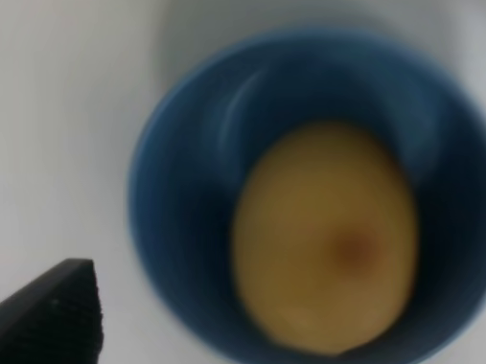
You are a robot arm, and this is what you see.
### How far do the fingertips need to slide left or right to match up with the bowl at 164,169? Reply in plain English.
Close to 4.8 cm left.

